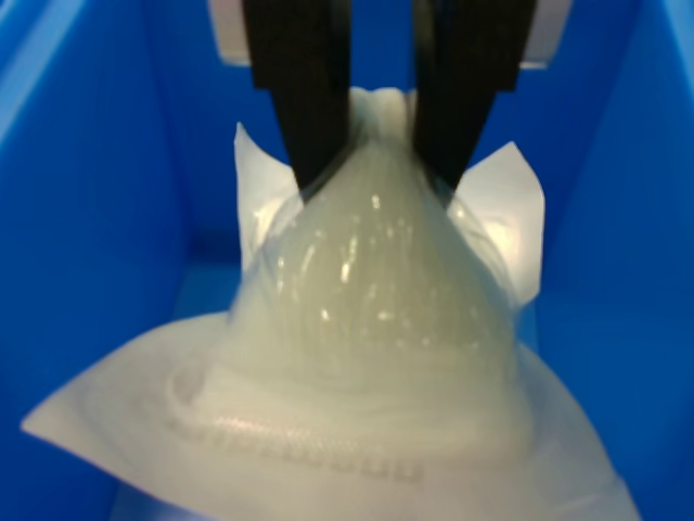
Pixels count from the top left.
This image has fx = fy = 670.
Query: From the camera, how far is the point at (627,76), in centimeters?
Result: 19.1 cm
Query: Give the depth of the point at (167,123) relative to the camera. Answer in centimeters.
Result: 22.0 cm
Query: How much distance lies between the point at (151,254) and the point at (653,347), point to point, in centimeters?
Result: 14.9 cm
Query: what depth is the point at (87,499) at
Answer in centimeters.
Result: 18.1 cm
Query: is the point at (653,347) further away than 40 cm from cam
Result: No
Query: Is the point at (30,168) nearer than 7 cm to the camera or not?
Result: No
